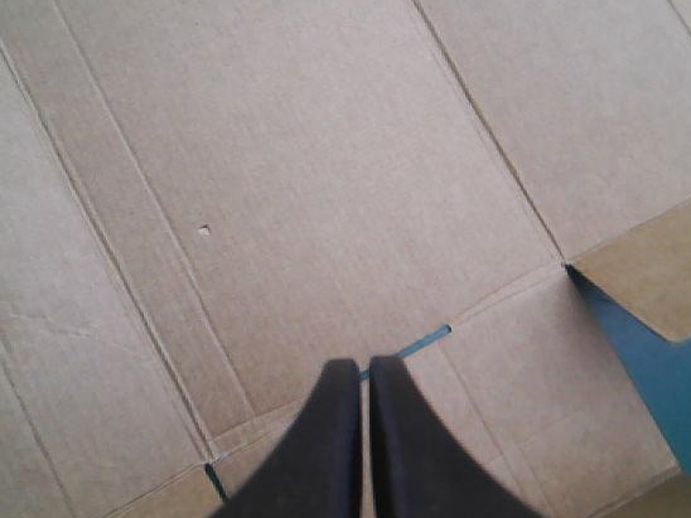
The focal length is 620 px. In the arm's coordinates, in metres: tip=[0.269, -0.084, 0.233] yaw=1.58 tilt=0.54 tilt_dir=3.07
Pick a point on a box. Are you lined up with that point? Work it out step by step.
Box: at (338, 158)
Going straight down, the gripper lands at: (347, 372)
Error right in the image ≈ -0.002 m
Error up in the image ≈ 0.096 m
Image right, in the arm's axes = (cos(yaw), sin(yaw)) = (cos(1.58), sin(1.58)) = (-0.009, 1.000)
Image up, in the arm's axes = (-sin(yaw), cos(yaw)) = (-1.000, -0.009)
Move = error right × image right + error up × image up = -0.002 × (-0.009, 1.000) + 0.096 × (-1.000, -0.009) = (-0.096, -0.003) m
Goal = tip + move = (0.269, -0.084) + (-0.096, -0.003) = (0.173, -0.087) m
Length of the move = √((-0.096)² + (-0.003)²) = 0.096 m
Lined up (within 0.02 m)? 0.096 ≥ 0.02, so no
